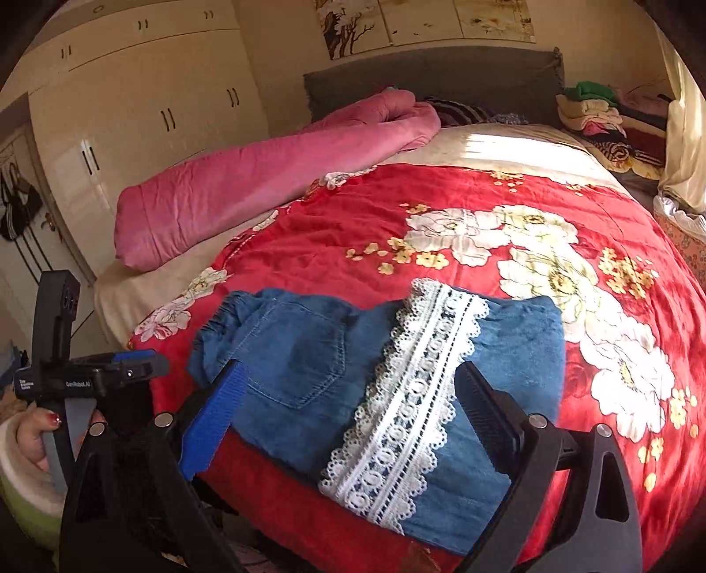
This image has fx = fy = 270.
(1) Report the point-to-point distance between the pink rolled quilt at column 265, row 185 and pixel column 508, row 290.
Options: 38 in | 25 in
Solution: 25 in
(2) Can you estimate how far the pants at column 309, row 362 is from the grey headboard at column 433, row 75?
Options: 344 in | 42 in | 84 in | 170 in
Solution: 84 in
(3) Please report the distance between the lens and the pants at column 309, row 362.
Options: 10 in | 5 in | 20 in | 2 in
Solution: 10 in
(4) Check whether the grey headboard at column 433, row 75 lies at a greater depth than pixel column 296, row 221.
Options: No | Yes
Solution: Yes
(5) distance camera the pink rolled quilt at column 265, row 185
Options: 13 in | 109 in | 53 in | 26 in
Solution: 26 in
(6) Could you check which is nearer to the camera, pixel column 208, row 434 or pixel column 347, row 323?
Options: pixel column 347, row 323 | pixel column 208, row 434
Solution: pixel column 208, row 434
